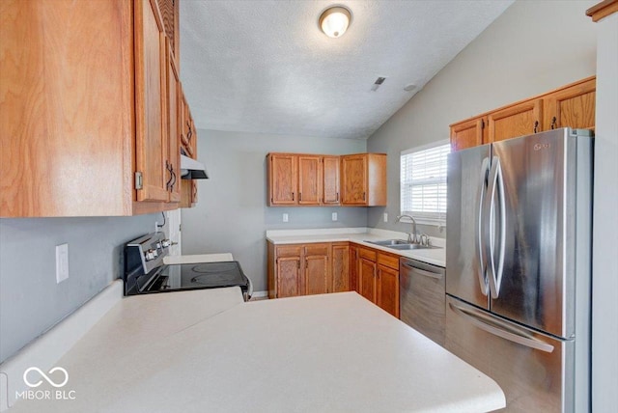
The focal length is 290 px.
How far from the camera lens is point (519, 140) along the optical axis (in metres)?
1.58

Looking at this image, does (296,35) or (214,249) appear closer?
(296,35)

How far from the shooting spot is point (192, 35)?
236cm

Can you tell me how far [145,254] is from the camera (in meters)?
1.58

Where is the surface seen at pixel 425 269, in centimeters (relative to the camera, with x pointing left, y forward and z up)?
(-96, 235, -52)

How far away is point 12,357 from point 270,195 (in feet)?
10.4

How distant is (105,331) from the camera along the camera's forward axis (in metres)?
1.04

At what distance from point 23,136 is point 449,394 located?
115cm

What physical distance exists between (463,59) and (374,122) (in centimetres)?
136

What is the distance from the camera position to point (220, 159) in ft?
12.8

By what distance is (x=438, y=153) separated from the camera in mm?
3051

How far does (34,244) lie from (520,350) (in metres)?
2.18

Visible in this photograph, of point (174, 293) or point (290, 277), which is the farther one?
point (290, 277)

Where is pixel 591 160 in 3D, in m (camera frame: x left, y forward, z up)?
(-1.40, 1.42, 0.23)

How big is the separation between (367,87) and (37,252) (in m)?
3.10

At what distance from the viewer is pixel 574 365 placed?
1.40 meters

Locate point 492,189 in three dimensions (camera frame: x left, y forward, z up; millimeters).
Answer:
(-1080, 1684, 99)

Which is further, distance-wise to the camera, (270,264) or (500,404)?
(270,264)

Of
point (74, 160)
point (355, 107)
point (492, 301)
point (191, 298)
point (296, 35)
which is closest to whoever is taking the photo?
point (74, 160)

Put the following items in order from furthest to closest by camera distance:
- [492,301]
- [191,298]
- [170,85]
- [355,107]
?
[355,107]
[492,301]
[191,298]
[170,85]

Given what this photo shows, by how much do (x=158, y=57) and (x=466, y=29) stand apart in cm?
264

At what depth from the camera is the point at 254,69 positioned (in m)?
2.80

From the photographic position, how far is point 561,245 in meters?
1.40
